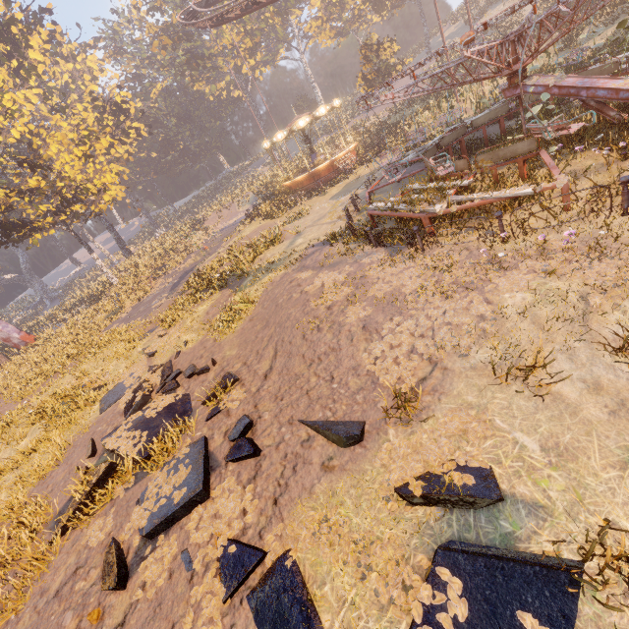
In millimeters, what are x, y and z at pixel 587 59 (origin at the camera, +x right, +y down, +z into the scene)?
(16395, -15332, 18906)

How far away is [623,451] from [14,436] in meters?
17.5

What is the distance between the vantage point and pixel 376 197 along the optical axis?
52.6 feet

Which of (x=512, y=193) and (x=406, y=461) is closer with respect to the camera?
(x=406, y=461)

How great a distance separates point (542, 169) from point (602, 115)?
6.76 ft

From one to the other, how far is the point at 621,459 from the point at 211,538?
5.59 metres

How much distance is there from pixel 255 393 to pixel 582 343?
631 cm

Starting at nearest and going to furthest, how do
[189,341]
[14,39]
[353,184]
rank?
[189,341]
[353,184]
[14,39]

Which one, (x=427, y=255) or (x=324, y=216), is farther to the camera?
(x=324, y=216)

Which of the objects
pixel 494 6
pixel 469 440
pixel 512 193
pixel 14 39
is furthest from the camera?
pixel 494 6

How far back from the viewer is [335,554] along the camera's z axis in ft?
13.0

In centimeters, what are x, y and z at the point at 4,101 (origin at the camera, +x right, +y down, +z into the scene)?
(-2274, -1560, 2306)

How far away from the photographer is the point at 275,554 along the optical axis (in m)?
4.29

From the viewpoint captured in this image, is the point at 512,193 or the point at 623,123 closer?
the point at 512,193

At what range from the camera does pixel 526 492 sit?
11.7ft

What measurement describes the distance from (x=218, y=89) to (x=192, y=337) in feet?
240

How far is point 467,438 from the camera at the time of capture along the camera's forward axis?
4375mm

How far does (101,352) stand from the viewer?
15258 mm

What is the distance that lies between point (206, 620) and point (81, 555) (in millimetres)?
3707

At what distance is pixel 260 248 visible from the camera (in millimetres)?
18578

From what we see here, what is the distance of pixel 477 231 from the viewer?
26.0ft

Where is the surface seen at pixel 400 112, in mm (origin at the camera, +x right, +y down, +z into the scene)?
(9169, -21533, 33531)

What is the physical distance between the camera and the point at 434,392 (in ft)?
17.1
